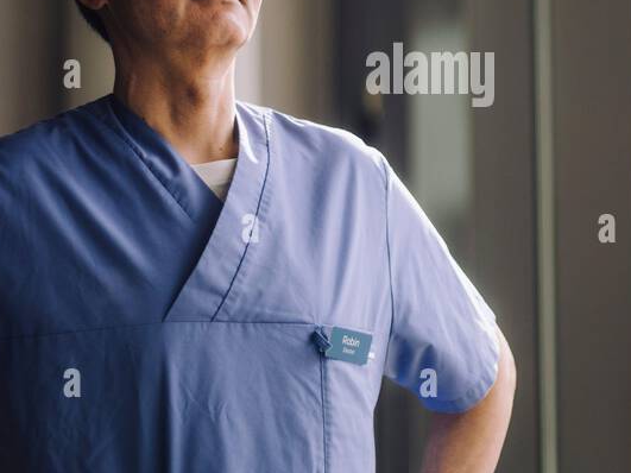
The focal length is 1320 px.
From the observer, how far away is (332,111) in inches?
63.1

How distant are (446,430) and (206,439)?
299mm

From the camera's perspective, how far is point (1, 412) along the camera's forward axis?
1317 millimetres

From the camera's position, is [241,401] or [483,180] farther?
[483,180]

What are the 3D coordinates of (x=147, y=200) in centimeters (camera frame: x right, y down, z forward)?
(-17, -4, 136)

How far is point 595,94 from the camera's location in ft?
5.92

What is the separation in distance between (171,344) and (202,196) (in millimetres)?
154

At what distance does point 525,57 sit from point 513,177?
184 millimetres

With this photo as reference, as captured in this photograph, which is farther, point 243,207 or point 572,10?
point 572,10

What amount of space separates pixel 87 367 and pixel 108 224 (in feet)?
0.47

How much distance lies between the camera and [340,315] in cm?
135

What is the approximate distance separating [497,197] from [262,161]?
69cm

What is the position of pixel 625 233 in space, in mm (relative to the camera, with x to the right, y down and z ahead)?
(421, -3, 1770)

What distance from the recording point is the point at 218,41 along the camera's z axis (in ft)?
4.62

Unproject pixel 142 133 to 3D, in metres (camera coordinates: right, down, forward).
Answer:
(-0.18, -0.11, 1.39)

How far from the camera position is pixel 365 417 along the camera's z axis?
53.3 inches

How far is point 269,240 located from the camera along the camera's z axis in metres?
1.35

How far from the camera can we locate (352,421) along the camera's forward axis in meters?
1.34

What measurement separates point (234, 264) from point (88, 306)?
145 mm

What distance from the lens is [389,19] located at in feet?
6.29
